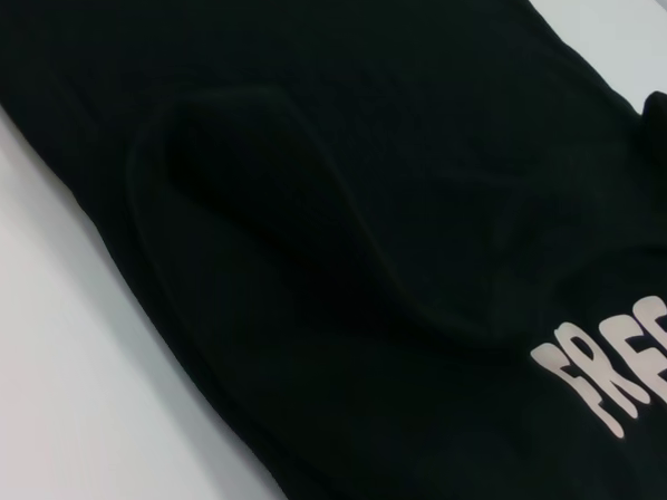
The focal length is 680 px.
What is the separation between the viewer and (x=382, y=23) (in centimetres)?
43.9

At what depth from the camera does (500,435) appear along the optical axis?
263mm

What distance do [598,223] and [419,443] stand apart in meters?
0.214

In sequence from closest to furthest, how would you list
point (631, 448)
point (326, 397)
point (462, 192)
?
point (326, 397), point (631, 448), point (462, 192)

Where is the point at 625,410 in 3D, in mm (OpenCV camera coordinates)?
(129, 71, 305)

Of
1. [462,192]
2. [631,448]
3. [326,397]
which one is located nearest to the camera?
[326,397]

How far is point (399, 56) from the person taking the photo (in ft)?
1.383

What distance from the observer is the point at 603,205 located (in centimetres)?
41.6

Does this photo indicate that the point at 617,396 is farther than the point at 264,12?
No

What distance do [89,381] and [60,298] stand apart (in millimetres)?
31

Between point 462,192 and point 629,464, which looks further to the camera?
point 462,192

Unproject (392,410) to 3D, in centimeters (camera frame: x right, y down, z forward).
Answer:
(2.1, 5.9, 24.8)

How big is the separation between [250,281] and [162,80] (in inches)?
4.48

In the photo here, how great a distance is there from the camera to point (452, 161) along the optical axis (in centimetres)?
37.4

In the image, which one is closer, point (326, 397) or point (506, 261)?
point (326, 397)

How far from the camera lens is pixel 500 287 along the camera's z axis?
320mm

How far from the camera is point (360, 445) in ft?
0.753

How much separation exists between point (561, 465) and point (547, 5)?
1.641 ft

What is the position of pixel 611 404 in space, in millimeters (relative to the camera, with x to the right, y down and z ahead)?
(122, 68, 303)

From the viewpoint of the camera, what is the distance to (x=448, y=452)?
246 mm

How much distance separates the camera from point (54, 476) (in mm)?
189

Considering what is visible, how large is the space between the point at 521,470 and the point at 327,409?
80mm

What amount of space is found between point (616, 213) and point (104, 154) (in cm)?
30.2
